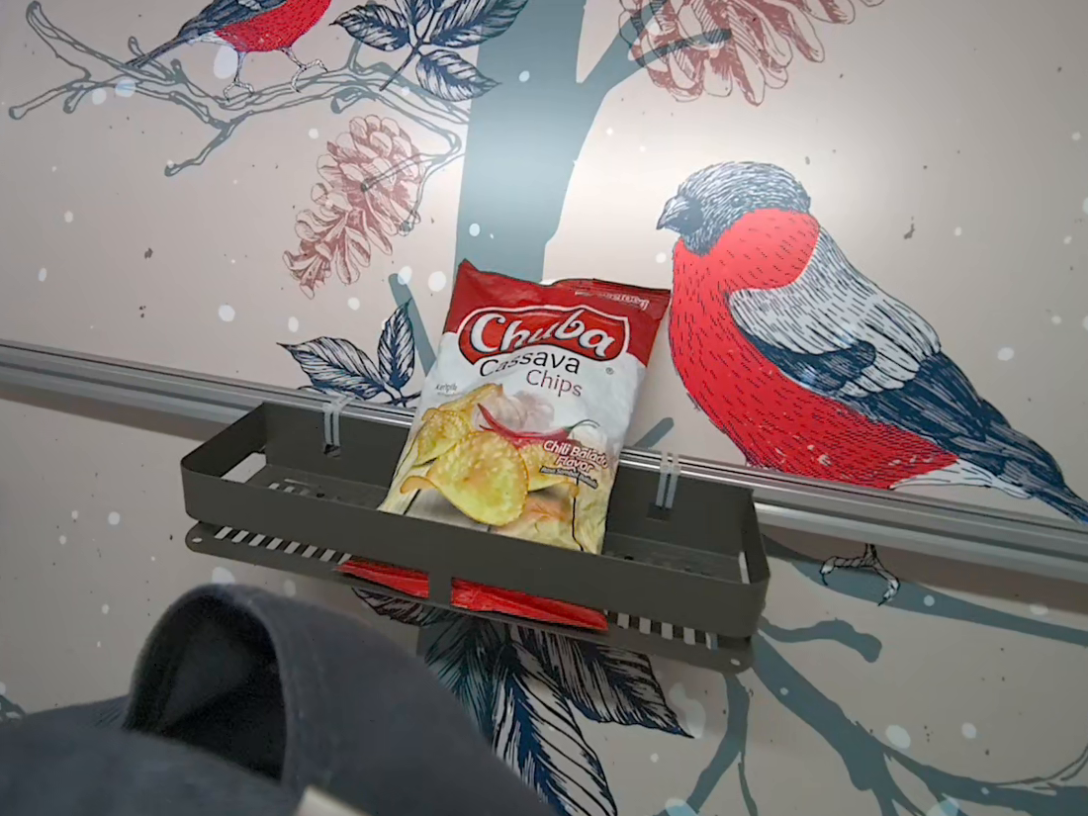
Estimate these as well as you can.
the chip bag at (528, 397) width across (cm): 16.0
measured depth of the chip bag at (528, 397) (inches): 19.0
